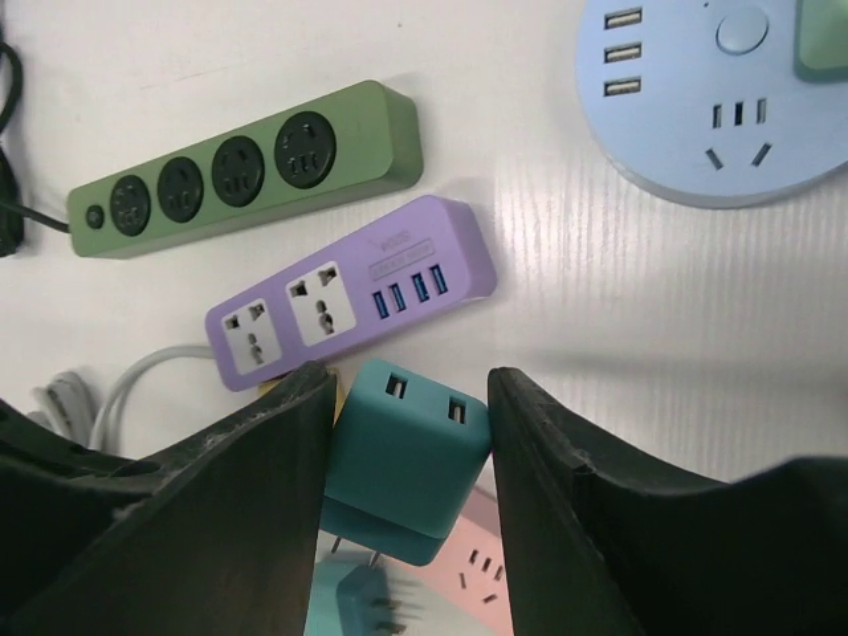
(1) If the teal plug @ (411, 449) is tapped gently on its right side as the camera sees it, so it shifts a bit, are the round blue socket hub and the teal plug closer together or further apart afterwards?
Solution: further apart
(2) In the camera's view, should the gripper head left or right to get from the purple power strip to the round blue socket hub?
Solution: right
